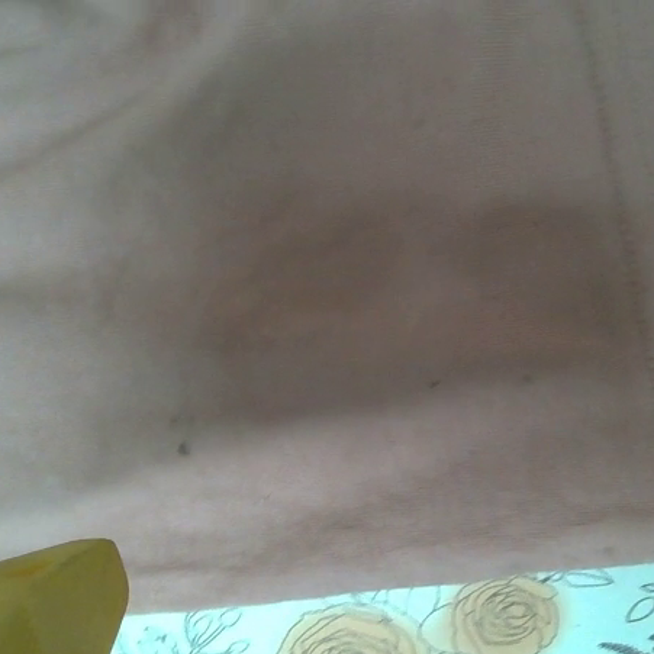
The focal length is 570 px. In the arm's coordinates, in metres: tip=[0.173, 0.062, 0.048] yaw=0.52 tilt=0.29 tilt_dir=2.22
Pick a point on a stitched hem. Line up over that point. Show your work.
Stitched hem: pixel (431, 508)
Going straight down, the gripper lands at: (402, 472)
Offset right in the image ~ 0.007 m
Offset up in the image ~ -0.008 m
Image right, in the arm's axes = (cos(yaw), sin(yaw)) = (cos(0.52), sin(0.52)) = (0.868, 0.497)
Image up, in the arm's axes = (-sin(yaw), cos(yaw)) = (-0.497, 0.868)
Move = offset right * image right + offset up * image up = 0.007 * (0.868, 0.497) + (-0.008) * (-0.497, 0.868) = (0.010, -0.003) m
Target = tip + move = (0.173, 0.062) + (0.010, -0.003) = (0.183, 0.059) m
Length of the move = sqrt(0.010**2 + (-0.003)**2) = 0.010 m
Already lined up (within 0.02 m)? 0.010 < 0.02, so yes
